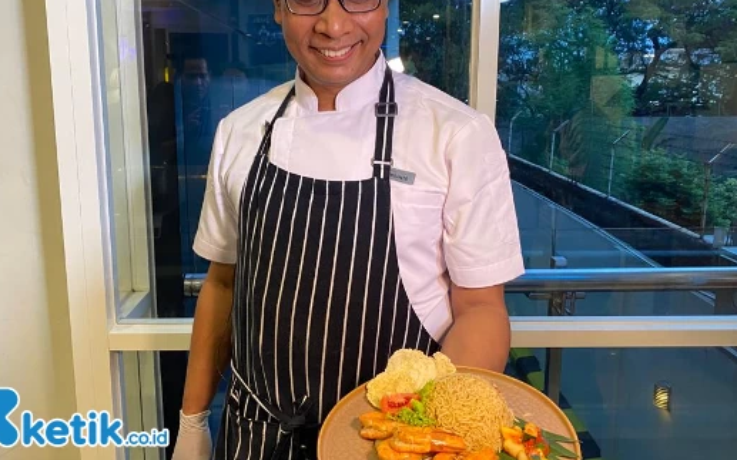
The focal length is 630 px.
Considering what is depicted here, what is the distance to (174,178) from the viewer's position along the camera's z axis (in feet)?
4.76

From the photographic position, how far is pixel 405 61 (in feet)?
4.41

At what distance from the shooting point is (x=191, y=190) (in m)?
1.48

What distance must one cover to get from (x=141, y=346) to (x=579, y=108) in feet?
3.48

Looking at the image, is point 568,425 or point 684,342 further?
point 684,342

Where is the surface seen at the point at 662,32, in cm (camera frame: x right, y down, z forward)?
(65, -44, 140)

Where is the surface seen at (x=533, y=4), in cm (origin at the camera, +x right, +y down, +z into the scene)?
(35, -47, 133)

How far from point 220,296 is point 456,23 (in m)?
0.74

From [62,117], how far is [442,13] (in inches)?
30.6

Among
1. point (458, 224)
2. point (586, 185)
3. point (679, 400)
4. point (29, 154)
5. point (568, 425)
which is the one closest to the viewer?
point (568, 425)

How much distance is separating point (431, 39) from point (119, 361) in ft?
3.07

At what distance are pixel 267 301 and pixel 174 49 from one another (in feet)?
2.60

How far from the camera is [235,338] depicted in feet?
3.05

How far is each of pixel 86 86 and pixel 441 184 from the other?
722 millimetres

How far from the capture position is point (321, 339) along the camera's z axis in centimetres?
84

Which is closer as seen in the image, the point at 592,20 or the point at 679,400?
the point at 592,20

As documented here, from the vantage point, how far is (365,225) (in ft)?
2.71

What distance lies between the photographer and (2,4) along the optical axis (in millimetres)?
1173

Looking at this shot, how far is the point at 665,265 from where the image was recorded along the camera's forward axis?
4.96 feet

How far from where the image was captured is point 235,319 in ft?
3.04

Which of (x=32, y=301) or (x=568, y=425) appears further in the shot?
(x=32, y=301)

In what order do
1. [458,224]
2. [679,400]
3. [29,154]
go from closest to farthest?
1. [458,224]
2. [29,154]
3. [679,400]

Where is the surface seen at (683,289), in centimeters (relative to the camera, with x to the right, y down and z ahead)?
(69, 13, 141)
